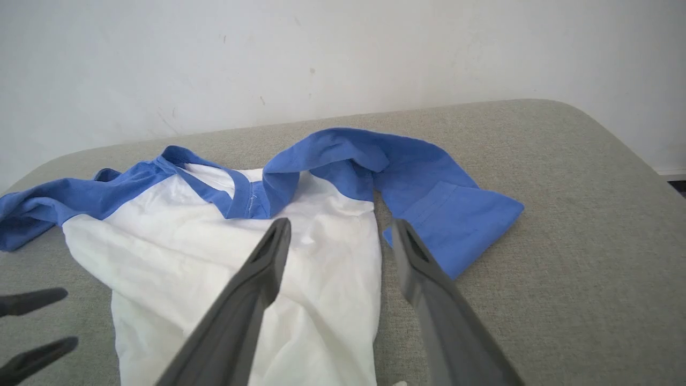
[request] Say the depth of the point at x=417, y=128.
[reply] 382 millimeters
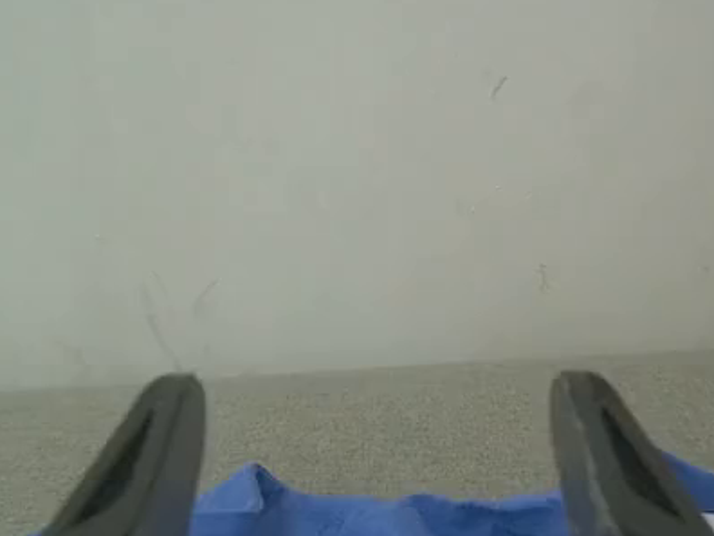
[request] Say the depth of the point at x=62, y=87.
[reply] 554 millimeters
